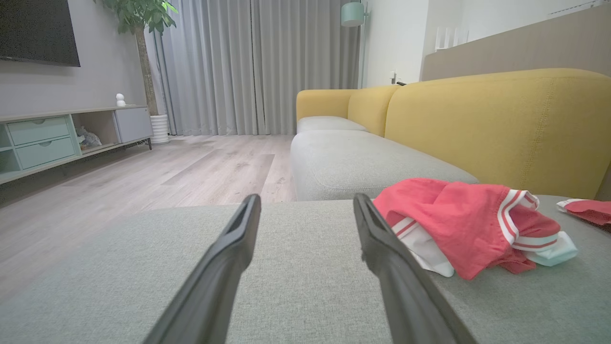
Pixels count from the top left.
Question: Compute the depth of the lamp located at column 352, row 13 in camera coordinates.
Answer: About 273 cm.

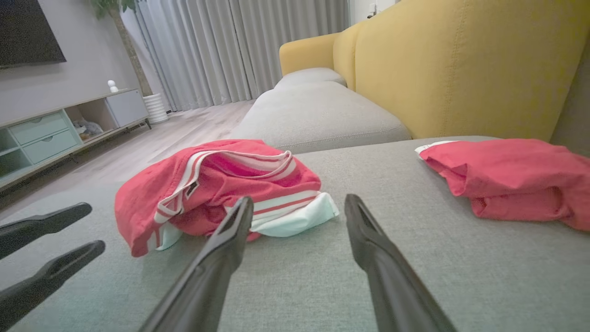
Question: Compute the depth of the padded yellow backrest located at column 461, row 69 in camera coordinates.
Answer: About 48 cm.

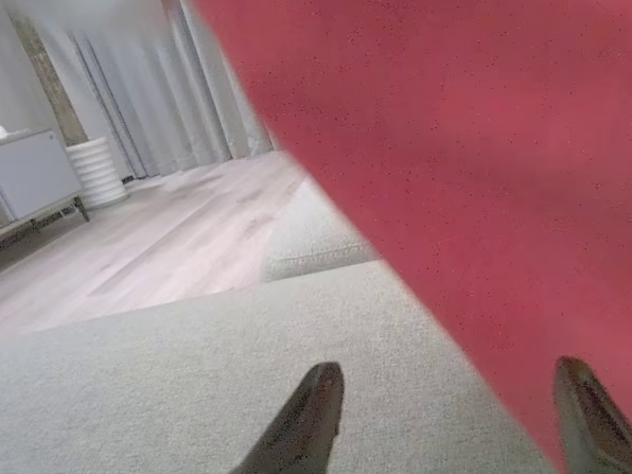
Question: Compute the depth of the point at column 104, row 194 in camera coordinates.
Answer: About 340 cm.

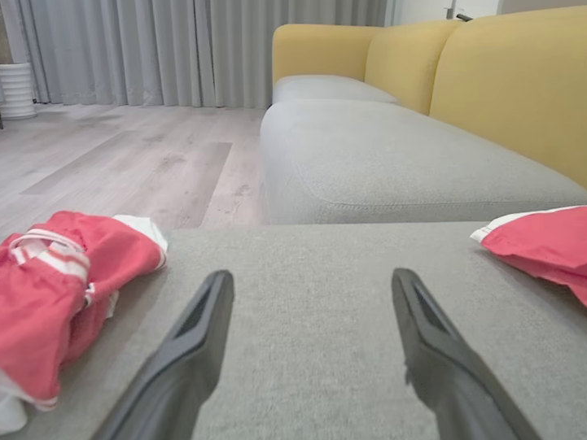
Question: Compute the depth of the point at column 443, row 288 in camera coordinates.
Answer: About 30 cm.

